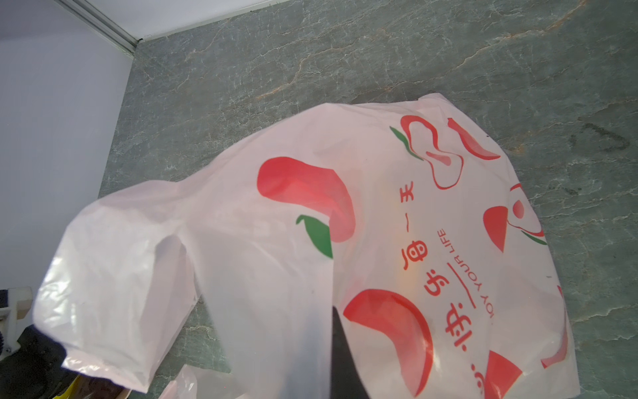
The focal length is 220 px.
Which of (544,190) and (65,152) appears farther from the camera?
(65,152)

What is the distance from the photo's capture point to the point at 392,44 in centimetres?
35.0

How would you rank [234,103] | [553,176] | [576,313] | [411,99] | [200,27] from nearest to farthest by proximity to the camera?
[576,313], [553,176], [411,99], [234,103], [200,27]

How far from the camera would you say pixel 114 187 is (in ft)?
1.665

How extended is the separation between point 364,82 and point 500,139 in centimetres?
20.0

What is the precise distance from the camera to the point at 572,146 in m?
0.255

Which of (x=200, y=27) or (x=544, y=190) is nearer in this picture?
(x=544, y=190)

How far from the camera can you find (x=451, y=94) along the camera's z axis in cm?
30.7

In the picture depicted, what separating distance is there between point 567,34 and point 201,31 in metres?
0.647

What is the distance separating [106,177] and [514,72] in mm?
798

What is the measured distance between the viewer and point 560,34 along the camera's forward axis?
0.919ft

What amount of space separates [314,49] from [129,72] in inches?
20.44

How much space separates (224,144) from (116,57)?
48.8cm

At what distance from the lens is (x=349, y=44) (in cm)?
37.5

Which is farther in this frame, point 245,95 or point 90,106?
point 90,106

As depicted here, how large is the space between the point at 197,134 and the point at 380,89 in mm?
360

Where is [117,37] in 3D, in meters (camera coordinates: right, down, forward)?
(-0.540, -0.382, 0.588)

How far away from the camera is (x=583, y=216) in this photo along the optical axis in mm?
241

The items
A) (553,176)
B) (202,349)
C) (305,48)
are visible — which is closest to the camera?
(553,176)

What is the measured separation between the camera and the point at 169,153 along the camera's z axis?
0.468m

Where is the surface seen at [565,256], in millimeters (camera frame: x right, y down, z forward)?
(260, 64, 239)

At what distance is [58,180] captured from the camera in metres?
0.511

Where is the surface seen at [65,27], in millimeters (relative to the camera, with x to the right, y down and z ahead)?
(-588, -353, 512)
